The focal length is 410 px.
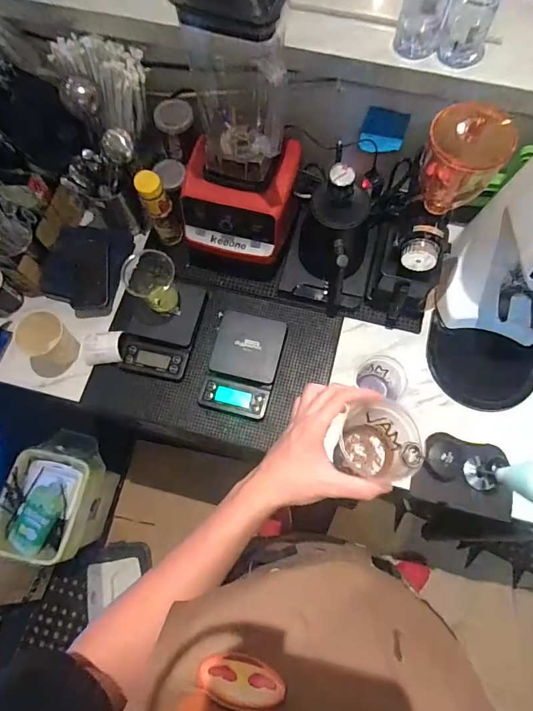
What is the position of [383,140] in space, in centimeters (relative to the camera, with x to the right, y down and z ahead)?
(20.8, -38.0, 71.9)

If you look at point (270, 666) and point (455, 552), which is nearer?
point (270, 666)

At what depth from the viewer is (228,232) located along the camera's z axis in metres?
0.731

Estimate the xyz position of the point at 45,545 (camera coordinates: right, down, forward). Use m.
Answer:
(-0.598, 0.515, 1.109)

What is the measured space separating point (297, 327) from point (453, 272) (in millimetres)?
312

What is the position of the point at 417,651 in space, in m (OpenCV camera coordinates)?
(0.122, 0.239, 0.318)

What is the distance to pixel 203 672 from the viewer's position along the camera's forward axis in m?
0.250

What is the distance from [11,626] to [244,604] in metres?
1.372

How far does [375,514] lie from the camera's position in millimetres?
1361

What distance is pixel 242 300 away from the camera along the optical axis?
819 mm

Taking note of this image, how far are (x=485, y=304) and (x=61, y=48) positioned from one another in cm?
84.4

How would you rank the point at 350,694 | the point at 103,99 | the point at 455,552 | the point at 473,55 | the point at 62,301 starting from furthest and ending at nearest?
1. the point at 455,552
2. the point at 62,301
3. the point at 103,99
4. the point at 473,55
5. the point at 350,694

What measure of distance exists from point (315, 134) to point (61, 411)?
3.296 feet

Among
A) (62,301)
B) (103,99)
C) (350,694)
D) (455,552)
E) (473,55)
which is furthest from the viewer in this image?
(455,552)

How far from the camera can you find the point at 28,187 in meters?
0.764

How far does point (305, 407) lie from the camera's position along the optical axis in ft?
1.505

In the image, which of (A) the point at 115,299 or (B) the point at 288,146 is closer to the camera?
(B) the point at 288,146

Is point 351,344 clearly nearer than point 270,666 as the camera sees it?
No

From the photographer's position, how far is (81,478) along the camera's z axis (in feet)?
3.758

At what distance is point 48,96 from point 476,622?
5.841ft

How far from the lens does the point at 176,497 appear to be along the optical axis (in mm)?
1452

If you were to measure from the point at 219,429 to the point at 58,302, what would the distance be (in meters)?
0.397

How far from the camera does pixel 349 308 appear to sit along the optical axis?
0.801 meters
